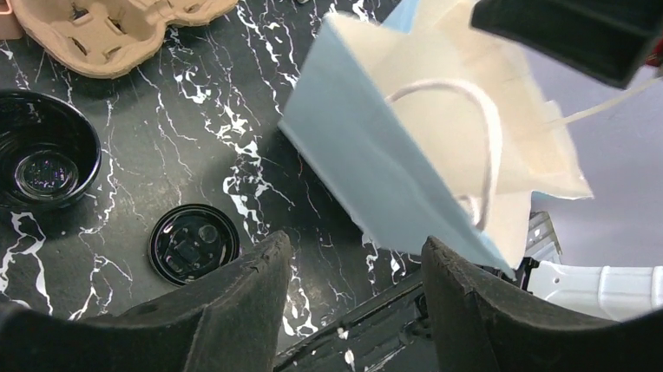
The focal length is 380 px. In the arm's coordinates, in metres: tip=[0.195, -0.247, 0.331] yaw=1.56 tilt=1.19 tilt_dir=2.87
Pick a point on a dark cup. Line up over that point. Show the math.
Dark cup: at (49, 138)
Going straight down, the gripper lands at: (198, 269)
Error right in the picture: about -0.141 m
Error up in the picture: about 0.107 m
Picture right, in the arm's axes = (cos(yaw), sin(yaw)) = (cos(1.56), sin(1.56)) = (0.011, 1.000)
Picture up, in the arm's axes = (-sin(yaw), cos(yaw)) = (-1.000, 0.011)
Move = error right * picture right + error up * picture up = -0.141 * (0.011, 1.000) + 0.107 * (-1.000, 0.011) = (-0.109, -0.140) m
New position = tip + move = (0.195, -0.247) + (-0.109, -0.140) = (0.086, -0.387) m
Length of the move = sqrt((-0.109)^2 + (-0.140)^2) = 0.177 m
Already lined up (within 0.02 m)? 0.177 >= 0.02, so no
